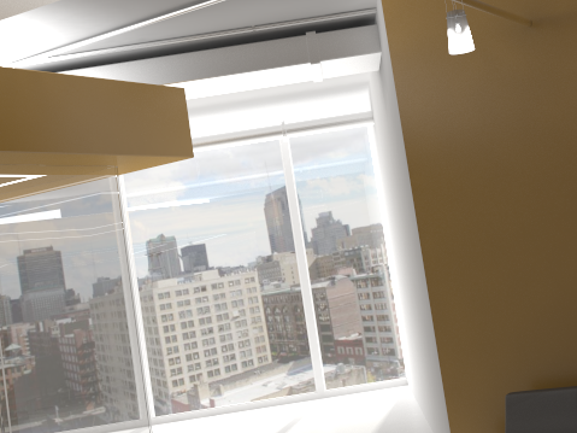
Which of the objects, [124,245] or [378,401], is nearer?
[124,245]

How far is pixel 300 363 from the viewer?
1760cm

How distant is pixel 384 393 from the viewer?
1677 cm

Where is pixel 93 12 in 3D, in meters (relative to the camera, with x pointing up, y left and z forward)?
(1.78, 1.70, 9.35)

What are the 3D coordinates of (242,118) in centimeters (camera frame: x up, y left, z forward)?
(150, 70, 1636)

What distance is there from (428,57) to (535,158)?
4.46 feet

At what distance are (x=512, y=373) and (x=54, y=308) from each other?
3988 millimetres

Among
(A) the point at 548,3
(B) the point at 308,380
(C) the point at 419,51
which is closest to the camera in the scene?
(A) the point at 548,3

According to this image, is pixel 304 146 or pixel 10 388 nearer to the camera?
pixel 10 388

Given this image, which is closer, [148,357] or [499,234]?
[499,234]

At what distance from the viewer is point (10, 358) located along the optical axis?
8951 millimetres

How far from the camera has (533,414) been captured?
8.60 metres

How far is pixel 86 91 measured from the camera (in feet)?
31.0

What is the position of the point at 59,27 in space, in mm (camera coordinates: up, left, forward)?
(1703, 2051, 9670)

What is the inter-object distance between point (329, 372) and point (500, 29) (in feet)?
31.2

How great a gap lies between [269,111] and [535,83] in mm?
7509

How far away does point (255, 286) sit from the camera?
1772 cm

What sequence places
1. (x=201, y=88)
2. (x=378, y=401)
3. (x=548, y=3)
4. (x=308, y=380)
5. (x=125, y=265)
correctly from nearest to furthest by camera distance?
(x=548, y=3), (x=125, y=265), (x=201, y=88), (x=378, y=401), (x=308, y=380)

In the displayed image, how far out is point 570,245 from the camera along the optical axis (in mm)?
8805

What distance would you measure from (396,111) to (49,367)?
151 inches

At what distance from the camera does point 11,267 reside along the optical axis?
9110mm

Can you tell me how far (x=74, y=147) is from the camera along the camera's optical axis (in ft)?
30.2

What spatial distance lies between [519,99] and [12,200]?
4.40 metres
